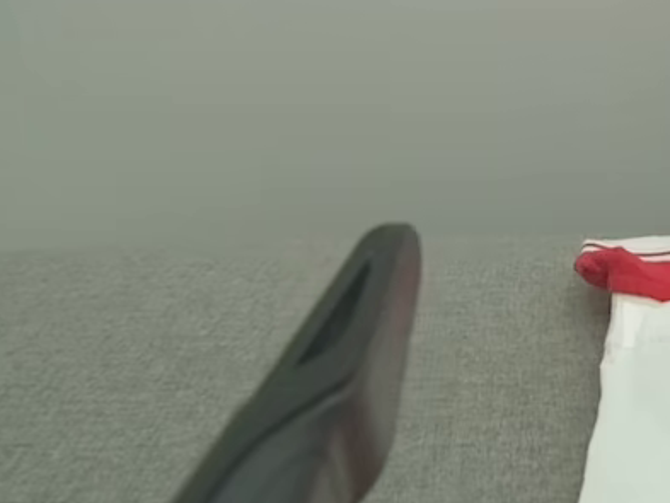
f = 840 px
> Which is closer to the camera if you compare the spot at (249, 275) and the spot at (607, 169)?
spot at (249, 275)
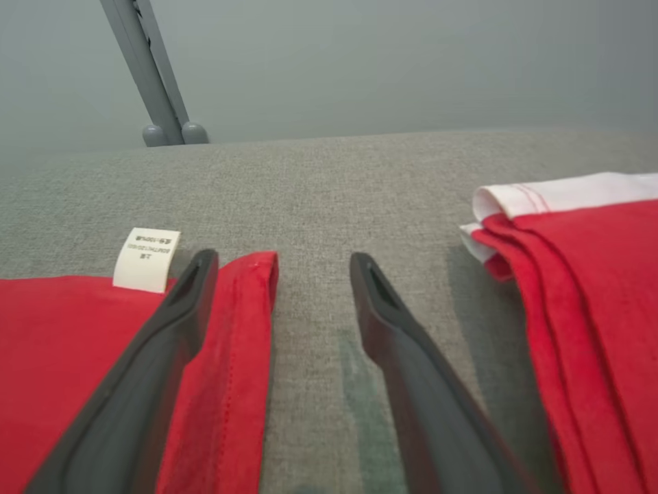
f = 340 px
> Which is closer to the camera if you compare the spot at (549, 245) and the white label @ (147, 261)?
spot at (549, 245)
